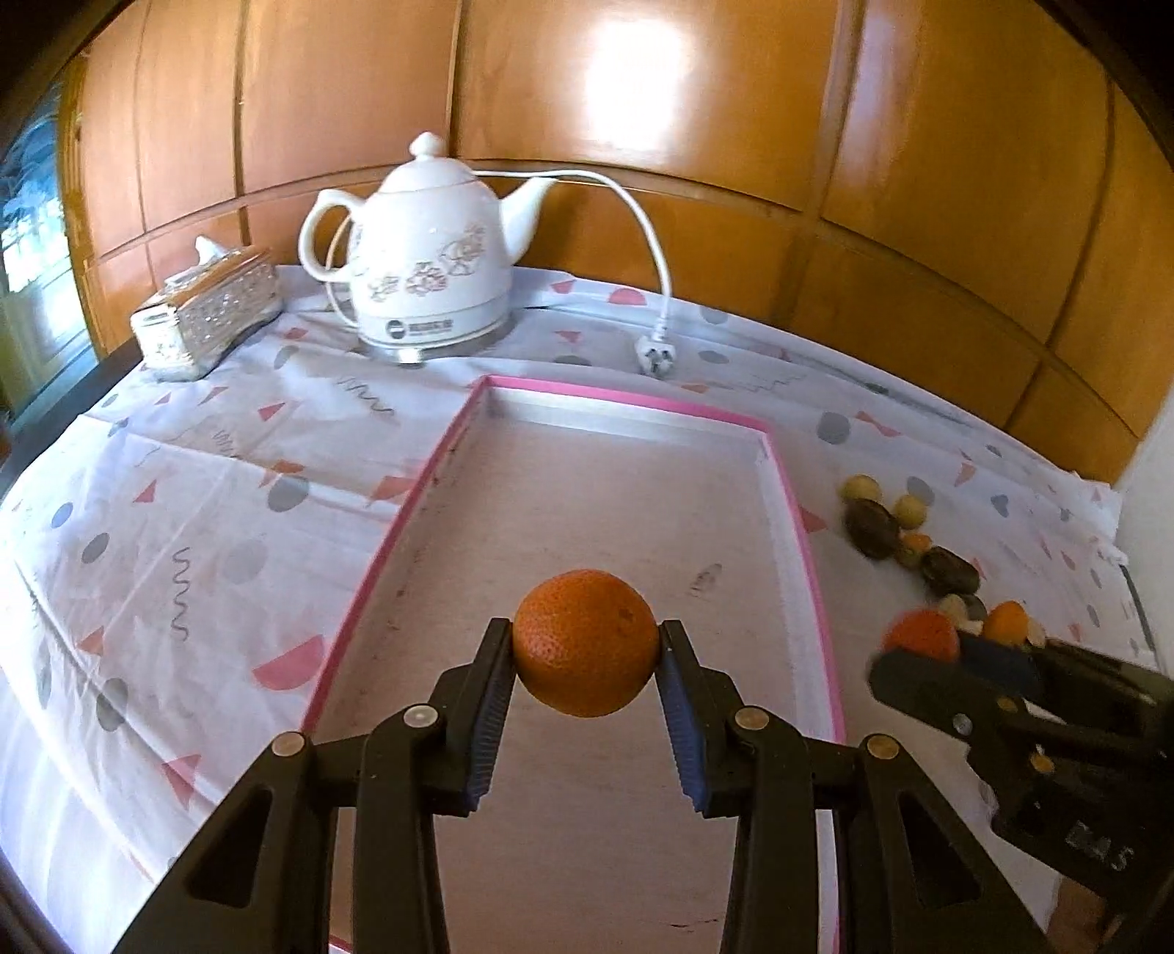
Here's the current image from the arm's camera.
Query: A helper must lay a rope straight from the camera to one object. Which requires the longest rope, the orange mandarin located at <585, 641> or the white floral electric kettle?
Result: The white floral electric kettle.
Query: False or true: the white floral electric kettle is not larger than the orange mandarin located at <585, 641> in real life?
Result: False.
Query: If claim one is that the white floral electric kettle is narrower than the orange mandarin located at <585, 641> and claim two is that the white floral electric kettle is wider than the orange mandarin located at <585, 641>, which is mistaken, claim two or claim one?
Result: Claim one.
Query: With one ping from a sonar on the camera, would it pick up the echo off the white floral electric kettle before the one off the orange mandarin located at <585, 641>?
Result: No.
